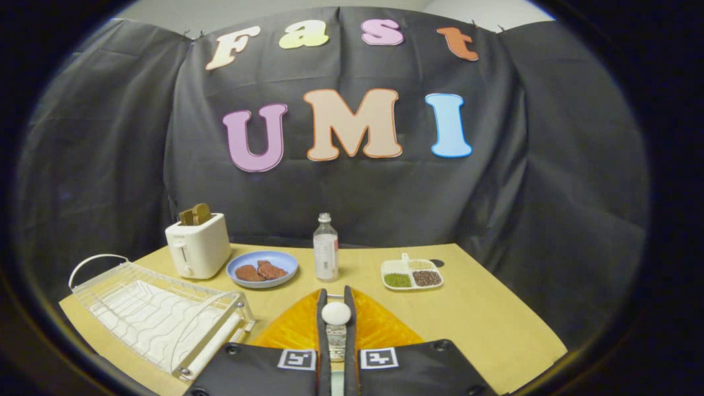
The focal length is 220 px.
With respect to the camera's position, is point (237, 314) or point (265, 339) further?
point (237, 314)

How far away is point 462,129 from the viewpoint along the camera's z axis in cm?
74.7

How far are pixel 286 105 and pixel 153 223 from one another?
3.069 ft

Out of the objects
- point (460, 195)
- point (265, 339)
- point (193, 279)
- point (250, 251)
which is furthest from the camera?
point (460, 195)

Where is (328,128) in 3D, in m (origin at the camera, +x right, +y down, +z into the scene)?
(-0.083, -0.297, 0.767)

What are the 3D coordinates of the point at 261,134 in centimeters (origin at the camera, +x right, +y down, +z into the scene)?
(-35.2, -29.3, 77.4)

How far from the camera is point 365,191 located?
802 mm

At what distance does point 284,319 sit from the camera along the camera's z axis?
92 millimetres

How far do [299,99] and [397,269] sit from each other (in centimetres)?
76.3

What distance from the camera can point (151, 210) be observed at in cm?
73.9

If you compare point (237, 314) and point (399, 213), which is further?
point (399, 213)

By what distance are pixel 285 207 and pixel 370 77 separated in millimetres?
682

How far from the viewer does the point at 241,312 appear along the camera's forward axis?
1.018 ft

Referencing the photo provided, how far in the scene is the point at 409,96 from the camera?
740 mm

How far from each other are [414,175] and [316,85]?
1.814 feet

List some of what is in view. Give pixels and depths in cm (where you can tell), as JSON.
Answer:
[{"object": "orange plate", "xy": [306, 331], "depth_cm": 8.2}, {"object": "white wire dish rack", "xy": [157, 313]}, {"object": "bench", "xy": [492, 316], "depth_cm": 31.7}, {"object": "spoon", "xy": [337, 314], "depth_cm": 9.4}]

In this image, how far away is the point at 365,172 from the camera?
0.791m

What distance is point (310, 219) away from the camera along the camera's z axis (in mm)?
830
